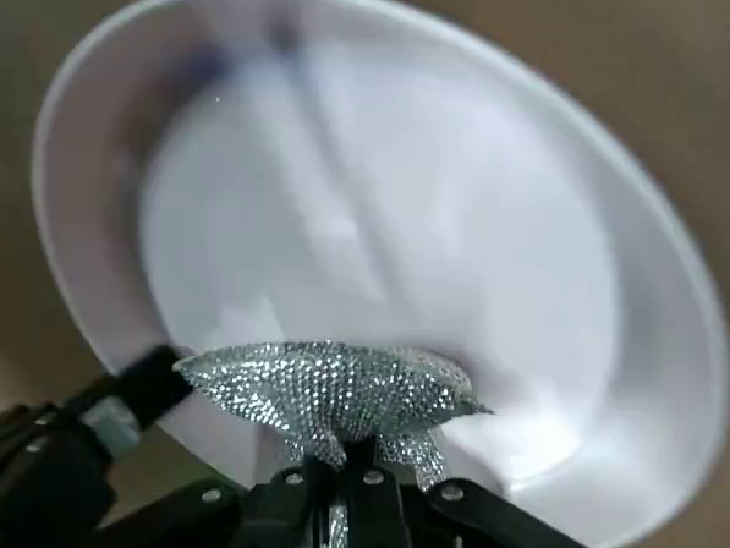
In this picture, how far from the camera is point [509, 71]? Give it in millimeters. 79 millimeters.
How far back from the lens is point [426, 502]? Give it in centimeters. The camera is 10.4 centimeters from point [426, 502].
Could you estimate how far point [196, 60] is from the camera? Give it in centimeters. Maybe 11.1 centimeters.
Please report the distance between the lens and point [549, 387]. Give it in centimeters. Roughly 13.0 centimeters.
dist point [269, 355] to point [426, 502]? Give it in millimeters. roughly 52 millimeters
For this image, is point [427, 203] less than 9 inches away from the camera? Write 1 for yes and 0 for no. 1
